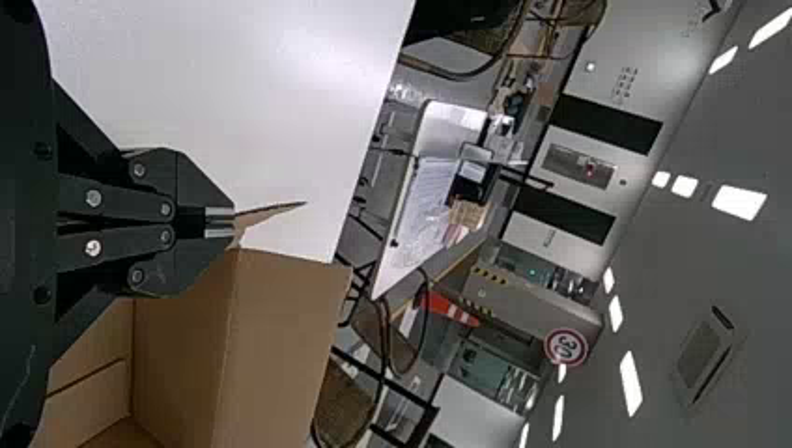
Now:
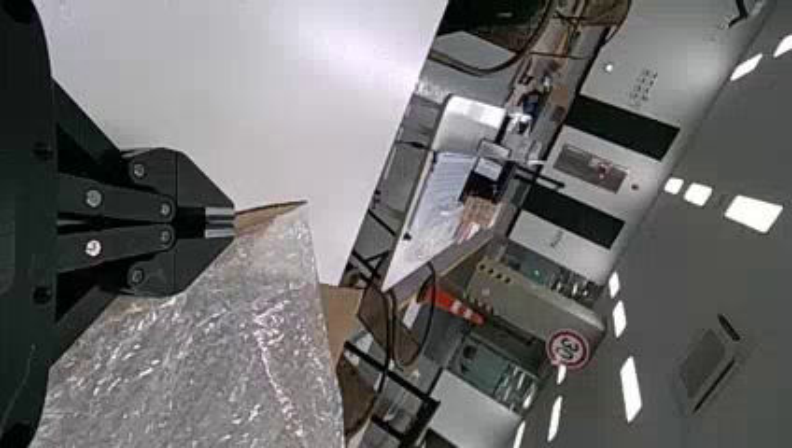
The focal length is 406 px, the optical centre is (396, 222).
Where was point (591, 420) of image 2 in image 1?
[593, 418]
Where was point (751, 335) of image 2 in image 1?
[743, 322]
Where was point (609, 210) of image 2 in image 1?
[599, 206]
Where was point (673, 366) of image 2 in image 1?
[670, 358]
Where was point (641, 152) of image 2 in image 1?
[627, 148]
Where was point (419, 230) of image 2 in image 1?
[405, 236]
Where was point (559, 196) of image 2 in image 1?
[548, 196]
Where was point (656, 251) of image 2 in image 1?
[647, 244]
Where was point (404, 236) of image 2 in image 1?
[391, 243]
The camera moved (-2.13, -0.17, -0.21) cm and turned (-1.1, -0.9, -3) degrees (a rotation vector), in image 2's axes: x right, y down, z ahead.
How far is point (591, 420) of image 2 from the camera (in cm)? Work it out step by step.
Match in image 1: (593, 418)
Lens distortion: small
Without the rotation = (593, 418) rotated by (1.1, 0.9, 3) degrees = (589, 420)
Parallax in x = 589 - 591 = -2 px, too small to triangulate
Estimated depth: about 557.2 cm
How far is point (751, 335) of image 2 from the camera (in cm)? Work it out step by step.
Match in image 1: (743, 322)
Lens distortion: small
Without the rotation = (743, 322) rotated by (1.1, 0.9, 3) degrees = (747, 333)
Parallax in x = 747 - 751 = -4 px, too small to triangulate
Estimated depth: about 312.6 cm
